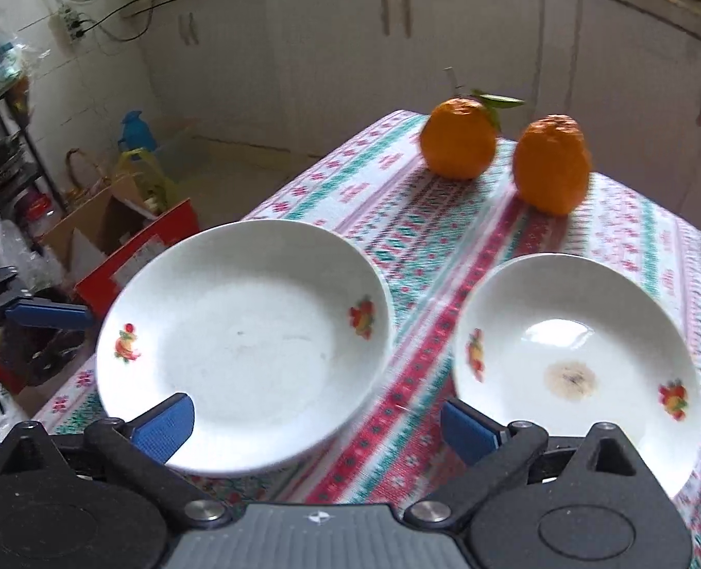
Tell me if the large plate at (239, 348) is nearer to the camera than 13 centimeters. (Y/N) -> N.
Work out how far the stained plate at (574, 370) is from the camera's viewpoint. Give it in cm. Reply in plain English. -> Maybe 21.9 centimeters.
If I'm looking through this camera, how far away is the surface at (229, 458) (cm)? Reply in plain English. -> Looks like 16.5 centimeters.
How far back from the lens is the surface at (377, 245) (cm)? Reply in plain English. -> 30.4 centimeters from the camera.
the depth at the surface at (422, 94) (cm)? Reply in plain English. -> 96.2 centimeters or so.
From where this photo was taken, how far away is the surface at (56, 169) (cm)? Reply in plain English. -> Looks like 120.5 centimeters.
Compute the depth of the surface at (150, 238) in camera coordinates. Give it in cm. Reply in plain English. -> I'd estimate 70.6 centimeters.
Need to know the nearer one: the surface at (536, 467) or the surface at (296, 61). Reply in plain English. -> That's the surface at (536, 467).
